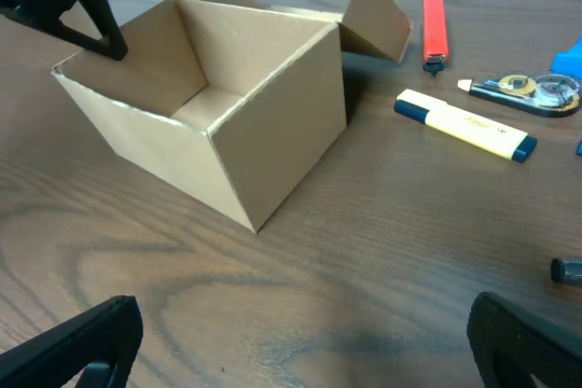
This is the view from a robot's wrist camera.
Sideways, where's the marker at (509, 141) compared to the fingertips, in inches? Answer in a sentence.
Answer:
Relative to the jaws, the side-to-side position of the marker at (509, 141) is 6.1 inches right.
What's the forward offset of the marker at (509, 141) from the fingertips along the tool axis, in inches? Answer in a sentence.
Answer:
The along-axis distance from the fingertips to the marker at (509, 141) works out to 7.2 inches.
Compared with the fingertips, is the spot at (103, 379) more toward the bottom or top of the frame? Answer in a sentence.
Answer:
The spot at (103, 379) is closer to the bottom edge than the fingertips.
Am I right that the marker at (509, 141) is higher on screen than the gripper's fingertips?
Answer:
Yes.
